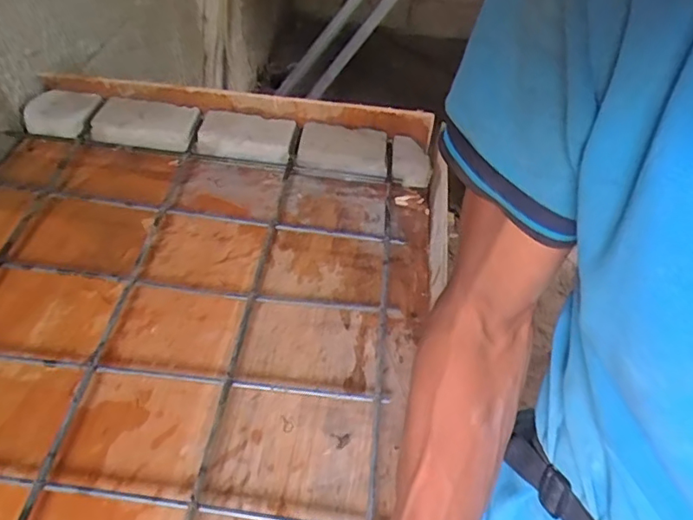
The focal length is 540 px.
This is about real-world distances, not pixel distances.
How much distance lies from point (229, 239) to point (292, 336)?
0.17 meters

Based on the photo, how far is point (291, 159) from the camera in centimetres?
78.0

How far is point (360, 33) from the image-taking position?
62.48 inches

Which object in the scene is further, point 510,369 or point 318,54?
point 318,54

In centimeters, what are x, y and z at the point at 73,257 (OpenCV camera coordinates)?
(-35.2, -0.3, 69.5)

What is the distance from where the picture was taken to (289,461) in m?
0.52

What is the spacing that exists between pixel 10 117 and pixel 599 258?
86.0cm

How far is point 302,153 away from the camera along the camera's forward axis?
30.37 inches

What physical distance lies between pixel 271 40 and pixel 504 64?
2.56 meters

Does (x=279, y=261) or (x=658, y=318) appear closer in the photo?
(x=658, y=318)

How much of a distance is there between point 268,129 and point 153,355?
0.39 meters

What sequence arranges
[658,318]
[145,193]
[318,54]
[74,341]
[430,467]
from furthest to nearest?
[318,54] → [145,193] → [74,341] → [430,467] → [658,318]

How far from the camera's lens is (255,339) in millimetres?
605

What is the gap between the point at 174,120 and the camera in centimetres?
82.3

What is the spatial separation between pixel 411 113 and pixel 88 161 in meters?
0.49

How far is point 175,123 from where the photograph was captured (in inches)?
32.28

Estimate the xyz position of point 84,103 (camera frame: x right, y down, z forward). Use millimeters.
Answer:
(-411, -246, 847)

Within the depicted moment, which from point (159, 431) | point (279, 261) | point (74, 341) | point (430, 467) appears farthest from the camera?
point (279, 261)

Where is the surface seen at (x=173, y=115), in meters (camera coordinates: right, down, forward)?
(-0.266, -0.222, 0.829)

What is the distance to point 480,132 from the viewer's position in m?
0.27

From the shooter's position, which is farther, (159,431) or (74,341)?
(74,341)

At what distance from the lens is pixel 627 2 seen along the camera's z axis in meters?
0.19

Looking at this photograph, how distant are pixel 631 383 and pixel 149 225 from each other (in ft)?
2.01
